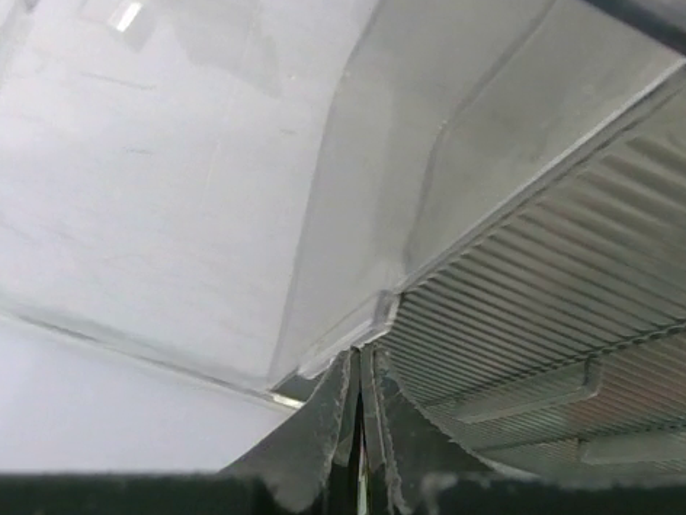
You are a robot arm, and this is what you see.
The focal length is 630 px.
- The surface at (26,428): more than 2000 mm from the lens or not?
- No
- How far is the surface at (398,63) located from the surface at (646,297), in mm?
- Roughly 242 mm in a straight line.
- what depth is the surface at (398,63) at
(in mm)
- It's roughly 325 mm from the lens.
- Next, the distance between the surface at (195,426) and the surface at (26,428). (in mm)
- 229 mm
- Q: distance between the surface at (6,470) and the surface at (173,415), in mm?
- The distance is about 228 mm.
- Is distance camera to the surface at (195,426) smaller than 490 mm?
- No
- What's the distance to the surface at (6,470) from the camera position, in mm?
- Roughly 843 mm from the viewpoint.
